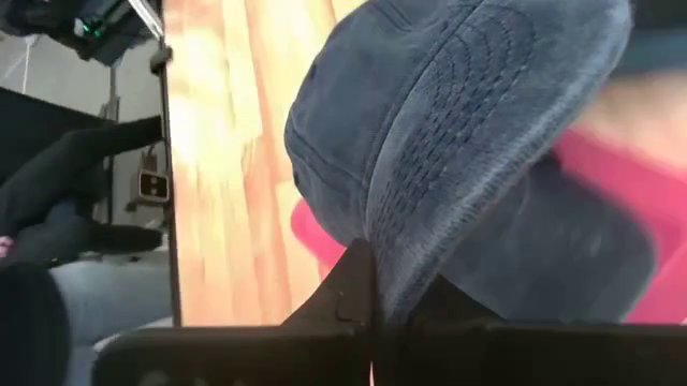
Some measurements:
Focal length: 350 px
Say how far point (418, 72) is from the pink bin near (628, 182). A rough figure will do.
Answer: Looks like 238 millimeters.
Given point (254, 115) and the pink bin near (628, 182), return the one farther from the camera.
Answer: That's point (254, 115).
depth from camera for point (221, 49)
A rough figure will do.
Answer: Approximately 537 millimeters.
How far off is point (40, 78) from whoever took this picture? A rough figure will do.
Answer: Roughly 3454 millimeters from the viewpoint.
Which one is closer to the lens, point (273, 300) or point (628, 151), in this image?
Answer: Pretty sure it's point (628, 151).
